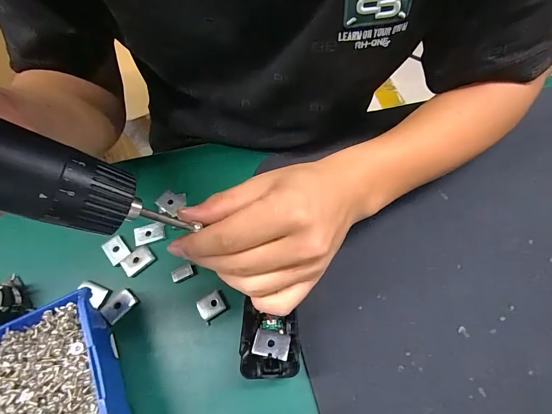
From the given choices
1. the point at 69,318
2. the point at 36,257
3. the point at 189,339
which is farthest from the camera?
the point at 36,257

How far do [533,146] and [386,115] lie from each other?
0.16 metres

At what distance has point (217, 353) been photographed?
10.60 inches

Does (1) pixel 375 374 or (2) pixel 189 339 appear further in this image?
(2) pixel 189 339

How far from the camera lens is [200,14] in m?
0.23

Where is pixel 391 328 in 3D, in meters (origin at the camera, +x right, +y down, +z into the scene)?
(0.098, 0.103, 0.263)

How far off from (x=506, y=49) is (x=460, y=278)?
0.627 feet

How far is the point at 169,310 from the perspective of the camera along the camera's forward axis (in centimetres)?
28.8

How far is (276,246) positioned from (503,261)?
23.2cm

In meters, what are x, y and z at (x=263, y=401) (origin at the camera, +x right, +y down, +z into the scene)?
(-0.010, 0.156, 0.249)

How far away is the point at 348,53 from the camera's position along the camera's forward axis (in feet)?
0.78

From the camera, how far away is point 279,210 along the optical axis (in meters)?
0.17

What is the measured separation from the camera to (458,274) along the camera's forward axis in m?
0.28

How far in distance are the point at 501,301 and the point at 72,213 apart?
323 millimetres

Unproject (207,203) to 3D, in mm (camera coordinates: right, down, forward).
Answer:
(-43, -2, 196)

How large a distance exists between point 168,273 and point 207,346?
79 mm

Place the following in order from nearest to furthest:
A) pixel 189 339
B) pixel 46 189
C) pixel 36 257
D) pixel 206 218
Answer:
pixel 46 189 < pixel 206 218 < pixel 189 339 < pixel 36 257

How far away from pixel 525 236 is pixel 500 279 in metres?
0.05

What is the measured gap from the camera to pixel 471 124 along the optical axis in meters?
0.26

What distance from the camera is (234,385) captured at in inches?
10.08

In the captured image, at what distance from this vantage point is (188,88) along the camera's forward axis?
0.990ft

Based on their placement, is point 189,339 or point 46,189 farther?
point 189,339

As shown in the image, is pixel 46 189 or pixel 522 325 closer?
pixel 46 189
